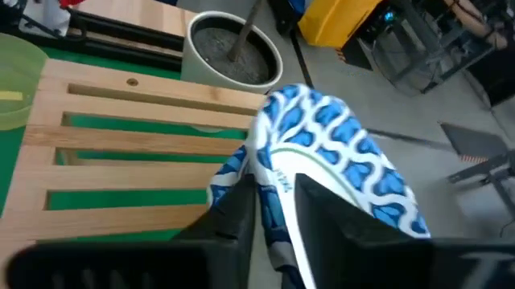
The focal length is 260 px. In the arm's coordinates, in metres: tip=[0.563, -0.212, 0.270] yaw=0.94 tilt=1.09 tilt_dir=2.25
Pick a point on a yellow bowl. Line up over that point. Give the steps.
Yellow bowl: pixel (22, 57)
Where the gripper would land: (282, 188)
Offset right in the image ≈ -0.232 m
Offset up in the image ≈ 0.229 m
Image right, in the arm's axes = (cos(yaw), sin(yaw)) = (cos(0.94), sin(0.94)) = (0.590, 0.808)
Image up, in the arm's axes = (-sin(yaw), cos(yaw)) = (-0.808, 0.590)
Move = offset right × image right + offset up × image up = -0.232 × (0.590, 0.808) + 0.229 × (-0.808, 0.590) = (-0.322, -0.052) m
Target = tip + move = (0.563, -0.212) + (-0.322, -0.052) = (0.241, -0.264) m
Distance to move = √((-0.322)² + (-0.052)²) = 0.326 m
Lined up before the move (within 0.02 m)? 0.326 ≥ 0.02, so no
